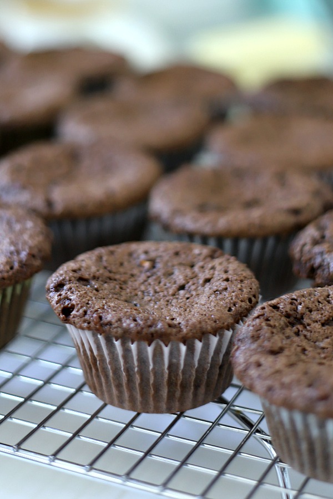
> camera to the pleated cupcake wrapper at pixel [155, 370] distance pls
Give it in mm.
317
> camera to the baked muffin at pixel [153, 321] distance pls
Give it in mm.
307
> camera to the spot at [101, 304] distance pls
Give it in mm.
315
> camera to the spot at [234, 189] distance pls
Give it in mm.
411
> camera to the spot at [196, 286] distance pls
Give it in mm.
333
